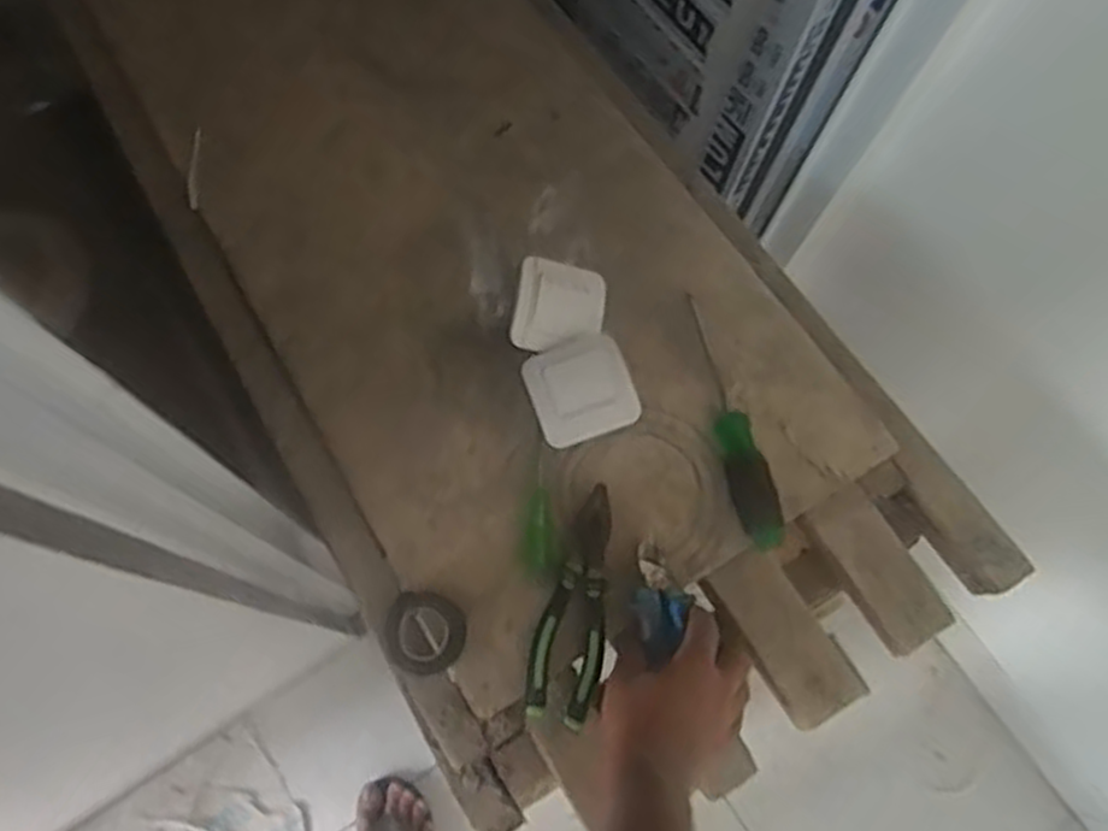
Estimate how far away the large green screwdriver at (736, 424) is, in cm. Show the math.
Edges: (687, 298), (771, 549)
Real size across the view ≈ 21.6 cm
Apparent size = √((771 − 687)² + (549 − 298)²) = 265 px
Focal length ≈ 890 px
Depth = focal length × real size ÷ apparent size = 890 × 21.6 ÷ 265 = 72.5 cm
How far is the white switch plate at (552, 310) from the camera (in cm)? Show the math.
Edges: (513, 305), (606, 305)
Real size across the view ≈ 7.8 cm
Apparent size = 606 − 513 = 93 px
Depth = focal length × real size ÷ apparent size = 890 × 7.8 ÷ 93 = 74.6 cm
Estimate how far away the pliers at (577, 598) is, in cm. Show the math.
Edges: (600, 483), (564, 722)
Real size across the view ≈ 18.5 cm
Apparent size = √((600 − 564)² + (722 − 483)²) = 242 px
Depth = focal length × real size ÷ apparent size = 890 × 18.5 ÷ 242 = 68.0 cm
